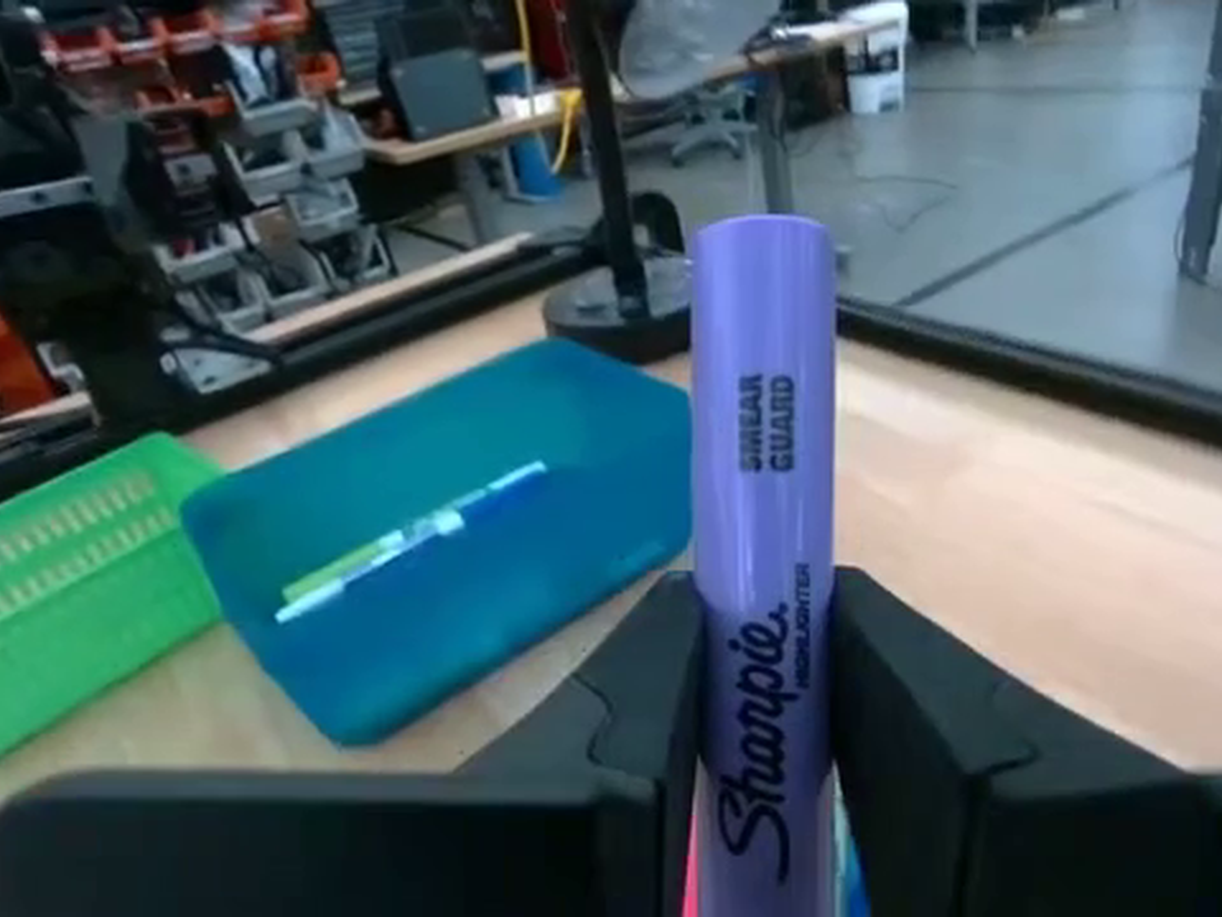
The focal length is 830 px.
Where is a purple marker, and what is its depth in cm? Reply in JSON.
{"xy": [759, 255], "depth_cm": 9.2}
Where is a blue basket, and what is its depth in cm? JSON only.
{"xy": [561, 408], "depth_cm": 41.0}
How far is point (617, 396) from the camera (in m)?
0.38
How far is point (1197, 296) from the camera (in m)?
2.22
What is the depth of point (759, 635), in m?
0.09
